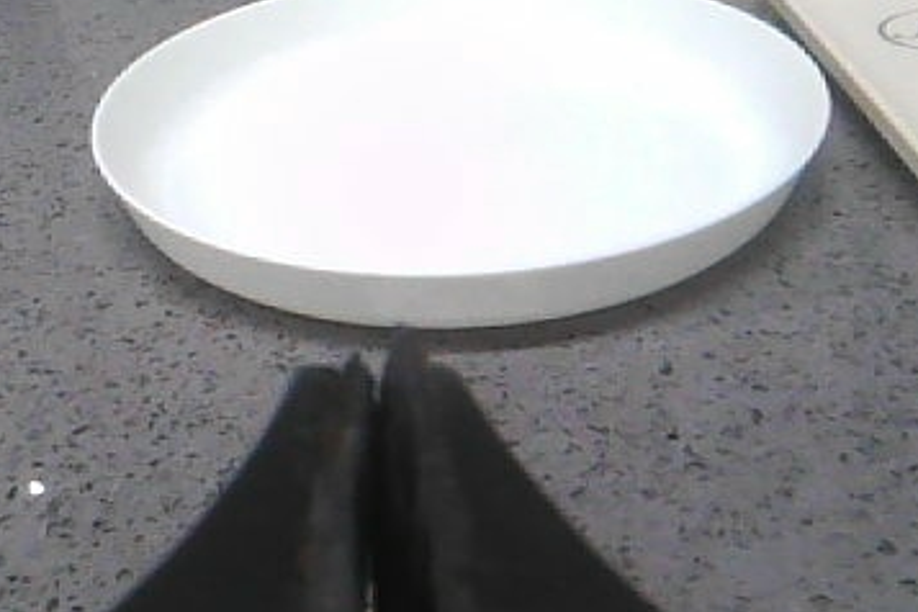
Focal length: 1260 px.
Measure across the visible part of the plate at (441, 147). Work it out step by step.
True span ≈ 17.0 cm
Edge pixels: (93, 147), (816, 147)
Apparent span = 816 - 93 = 723 px
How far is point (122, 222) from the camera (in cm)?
32.0
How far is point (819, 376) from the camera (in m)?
0.243
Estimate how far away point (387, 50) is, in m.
0.403
